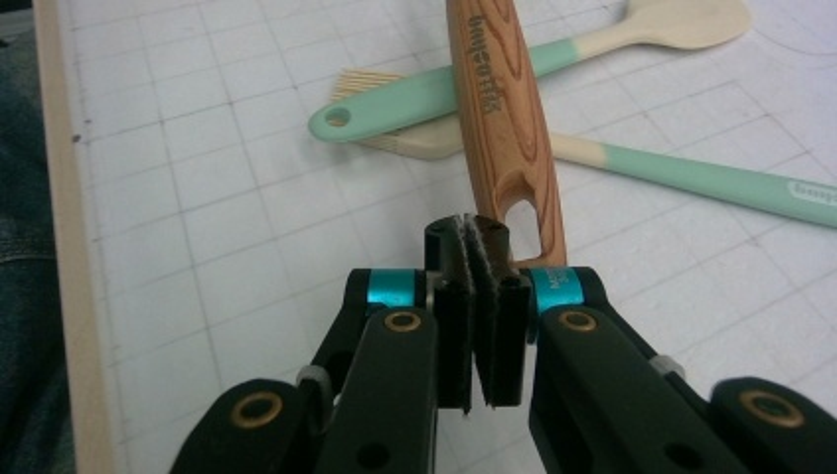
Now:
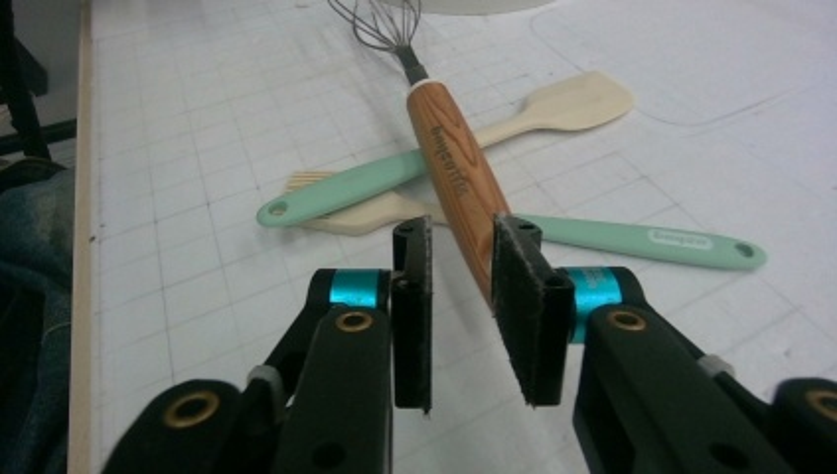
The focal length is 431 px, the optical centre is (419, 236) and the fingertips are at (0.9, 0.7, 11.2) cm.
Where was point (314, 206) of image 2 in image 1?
[382, 118]
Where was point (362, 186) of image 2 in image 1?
[436, 99]
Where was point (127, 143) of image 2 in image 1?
[110, 10]
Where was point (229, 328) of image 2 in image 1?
[276, 270]
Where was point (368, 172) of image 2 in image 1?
[439, 81]
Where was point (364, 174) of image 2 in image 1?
[434, 83]
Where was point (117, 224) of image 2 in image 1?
[109, 121]
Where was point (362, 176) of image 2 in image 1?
[433, 86]
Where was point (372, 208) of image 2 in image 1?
[451, 127]
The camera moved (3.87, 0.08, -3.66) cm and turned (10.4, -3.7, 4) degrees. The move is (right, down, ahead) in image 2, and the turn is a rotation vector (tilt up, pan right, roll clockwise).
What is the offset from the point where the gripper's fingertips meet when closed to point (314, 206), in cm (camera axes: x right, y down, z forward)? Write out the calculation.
Same point in image 1: (382, 118)
Lens distortion: small
Without the rotation = (382, 118) rotated by (-10.4, 3.7, -4) degrees = (406, 201)
Disparity in x = 406 - 314 = 92 px
Pixels from centre = 406 - 419 = -13 px
Depth = (focal length * move right - pixels from centre * move ahead) / disparity = (431 * 3.87 - (-13) * (-3.66)) / 92 = (1667.97 - 47.58) / 92 = 1620.39 / 92 = 17.6 cm
Right of the camera = (x - centre x) * depth / focal length = (314 - 419) * 17.6 / 431 = -4.3 cm
Down from the camera = (y - centre y) * depth / focal length = (206 - 236) * 17.6 / 431 = -1.2 cm
From the fingertips = (right, down, depth) - fingertips = (-4.3, -1.2, 17.6) - (0.9, 0.7, 11.2) = (-5.2, -1.9, 6.4) cm
Between the fingers? no
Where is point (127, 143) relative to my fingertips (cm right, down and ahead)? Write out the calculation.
Same point in image 1: (110, 10)
Lens distortion: small
Without the rotation = (110, 10) rotated by (-10.4, 3.7, -4) degrees = (158, 127)
Disparity in x = 158 - 127 = 31 px
Pixels from centre = 158 - 419 = -261 px
Depth = (focal length * move right - pixels from centre * move ahead) / disparity = (431 * 3.87 - (-261) * (-3.66)) / 31 = (1667.97 - 955.26) / 31 = 712.71 / 31 = 23.0 cm
Right of the camera ~ -15.7 cm
Down from the camera ~ -5.1 cm
From the fingertips = (right, down, depth) - fingertips = (-15.7, -5.1, 23.0) - (0.9, 0.7, 11.2) = (-16.6, -5.8, 11.8) cm
Between the fingers? no
